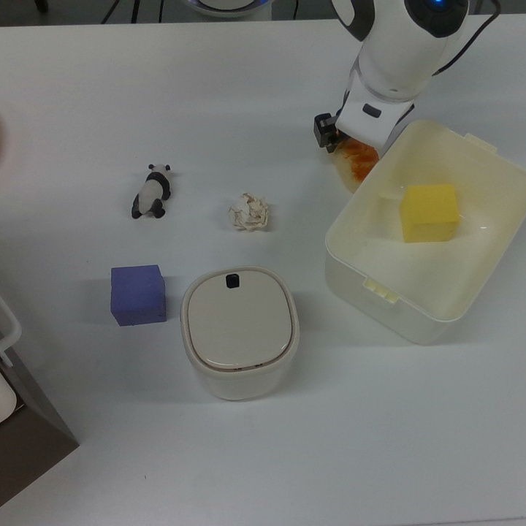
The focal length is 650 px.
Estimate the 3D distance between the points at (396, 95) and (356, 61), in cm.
6.3
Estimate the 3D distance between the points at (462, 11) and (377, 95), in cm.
14.1
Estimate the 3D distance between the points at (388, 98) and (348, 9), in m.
0.110
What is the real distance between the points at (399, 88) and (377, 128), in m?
0.052
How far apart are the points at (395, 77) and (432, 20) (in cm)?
8.7
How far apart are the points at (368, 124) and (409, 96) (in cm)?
5.6
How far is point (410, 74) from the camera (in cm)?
69.5
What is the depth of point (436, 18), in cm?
63.3
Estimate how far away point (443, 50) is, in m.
0.662
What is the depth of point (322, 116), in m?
0.868
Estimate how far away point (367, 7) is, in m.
0.679
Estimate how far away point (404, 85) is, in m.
0.729
